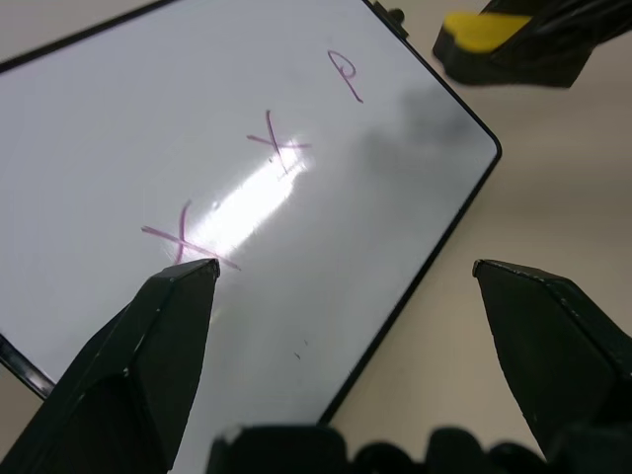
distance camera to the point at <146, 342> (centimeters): 6.3
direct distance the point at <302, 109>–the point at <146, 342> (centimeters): 18.0
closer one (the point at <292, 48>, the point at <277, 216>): point at <277, 216>
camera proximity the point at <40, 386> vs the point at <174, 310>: point at <174, 310>
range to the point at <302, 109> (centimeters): 21.8
